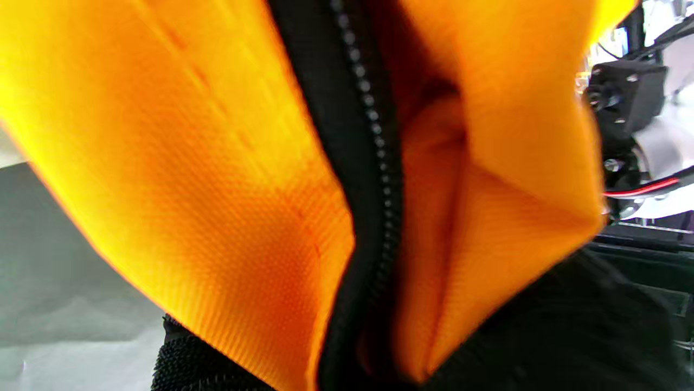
Checking: how far is point (659, 189) from my camera right now (cm)? Reply in plain English. Answer: The depth is 20.0 centimetres.
Estimate the true distance between point (560, 252) and point (18, 157). Answer in cm. Reply in plain English. Answer: Somewhere around 66.0 centimetres.
Could you work out the distance between point (52, 289) and point (636, 125) (cm)? Reply in plain English. Answer: My estimate is 69.6 centimetres.
Estimate the distance from the camera to point (86, 329). Answer in cm. Reply in plain English. Answer: I'd say 44.7 centimetres.
What's the depth of point (560, 252) in this frame (cm)? Reply in plain English. Answer: Looks like 6.0 centimetres.
